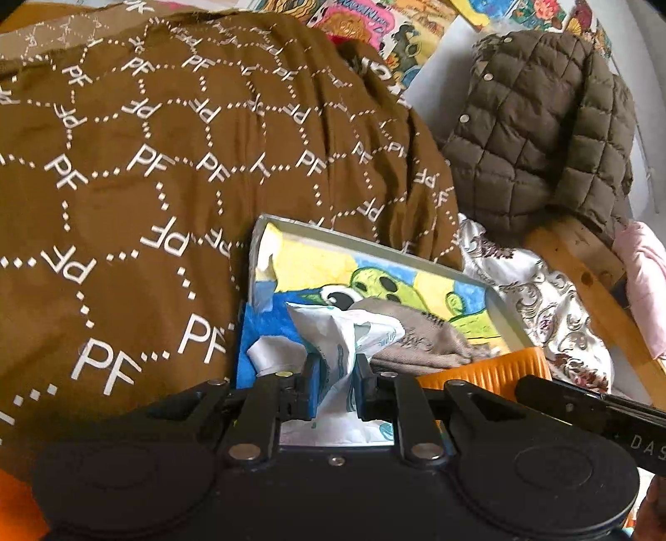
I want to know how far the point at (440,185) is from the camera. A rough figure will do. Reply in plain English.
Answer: In this image, the depth of the point at (440,185) is roughly 45 cm.
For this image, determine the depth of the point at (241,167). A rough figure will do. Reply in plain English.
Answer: Seen from the camera, the point at (241,167) lies at a depth of 29 cm.
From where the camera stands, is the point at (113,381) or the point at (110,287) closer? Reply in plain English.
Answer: Between the point at (113,381) and the point at (110,287), the lens is nearest to the point at (113,381).
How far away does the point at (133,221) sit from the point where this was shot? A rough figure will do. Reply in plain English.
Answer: The point at (133,221) appears at a camera distance of 18 cm.
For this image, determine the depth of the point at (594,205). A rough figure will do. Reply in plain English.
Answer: The scene depth at the point at (594,205) is 44 cm.
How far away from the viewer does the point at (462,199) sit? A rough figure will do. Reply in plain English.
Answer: The scene depth at the point at (462,199) is 67 cm.
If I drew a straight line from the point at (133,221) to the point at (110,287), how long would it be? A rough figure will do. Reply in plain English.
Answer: The point at (133,221) and the point at (110,287) are 6 cm apart.
